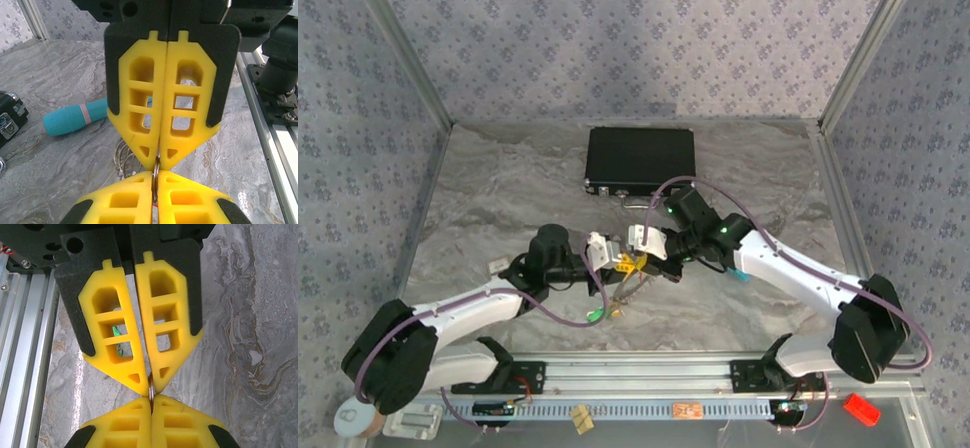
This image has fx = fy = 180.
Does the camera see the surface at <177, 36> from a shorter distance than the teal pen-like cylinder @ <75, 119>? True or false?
True.
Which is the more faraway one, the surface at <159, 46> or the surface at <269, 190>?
surface at <269, 190>
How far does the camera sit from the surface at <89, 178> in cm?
25.8
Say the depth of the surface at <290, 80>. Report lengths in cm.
33.7
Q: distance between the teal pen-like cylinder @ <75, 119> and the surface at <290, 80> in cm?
39.4
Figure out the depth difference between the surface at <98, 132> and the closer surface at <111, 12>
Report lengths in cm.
22.9
